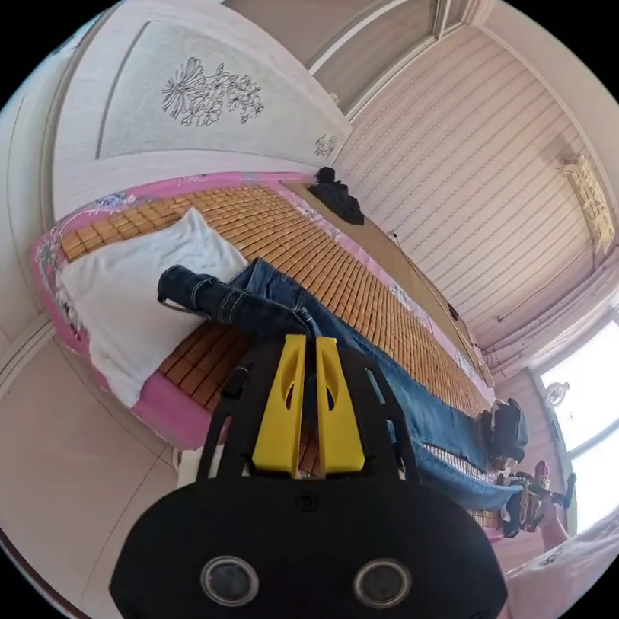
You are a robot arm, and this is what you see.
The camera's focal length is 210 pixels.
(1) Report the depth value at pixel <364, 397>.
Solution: It's roughly 3.1 in from the lens.
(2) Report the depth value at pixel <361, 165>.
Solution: It's roughly 65.1 in from the lens.
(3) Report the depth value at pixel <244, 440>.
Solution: It's roughly 2.4 in from the lens.
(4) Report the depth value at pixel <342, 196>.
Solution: It's roughly 55.9 in from the lens.
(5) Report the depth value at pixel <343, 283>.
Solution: It's roughly 28.9 in from the lens.
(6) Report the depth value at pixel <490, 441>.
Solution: It's roughly 26.9 in from the lens.
